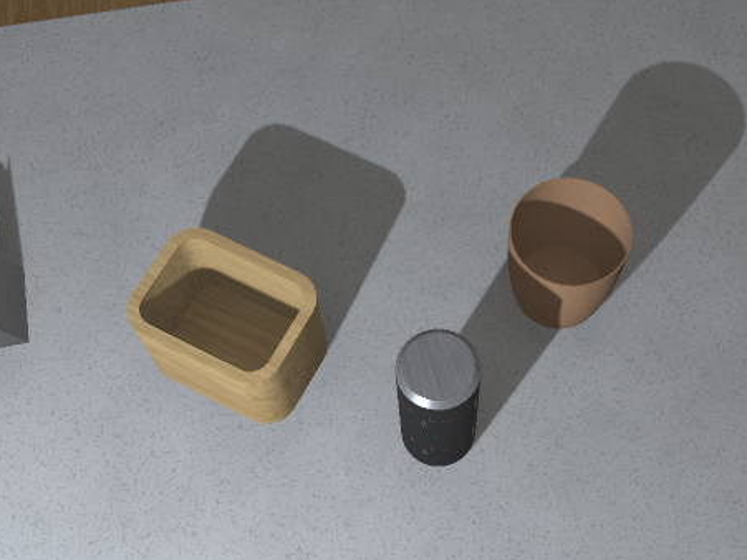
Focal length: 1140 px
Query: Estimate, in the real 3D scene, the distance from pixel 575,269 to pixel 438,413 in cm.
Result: 22.1
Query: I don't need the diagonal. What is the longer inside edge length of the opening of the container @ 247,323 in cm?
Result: 9.9
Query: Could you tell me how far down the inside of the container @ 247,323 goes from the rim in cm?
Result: 7.7
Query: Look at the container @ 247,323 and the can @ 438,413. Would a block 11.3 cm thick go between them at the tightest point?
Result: No.
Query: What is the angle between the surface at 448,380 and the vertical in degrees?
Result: 90
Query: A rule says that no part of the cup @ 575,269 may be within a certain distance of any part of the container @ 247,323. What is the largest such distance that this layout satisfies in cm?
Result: 13.6
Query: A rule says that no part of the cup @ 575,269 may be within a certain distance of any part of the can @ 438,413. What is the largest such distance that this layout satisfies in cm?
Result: 7.7
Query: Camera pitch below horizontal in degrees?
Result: 65
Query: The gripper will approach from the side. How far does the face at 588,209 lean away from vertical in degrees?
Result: 3
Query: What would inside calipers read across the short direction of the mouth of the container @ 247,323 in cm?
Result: 7.1
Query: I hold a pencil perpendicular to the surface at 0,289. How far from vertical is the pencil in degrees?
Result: 69
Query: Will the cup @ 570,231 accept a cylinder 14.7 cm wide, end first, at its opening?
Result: No.
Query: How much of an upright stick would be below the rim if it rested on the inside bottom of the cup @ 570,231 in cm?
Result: 8.9
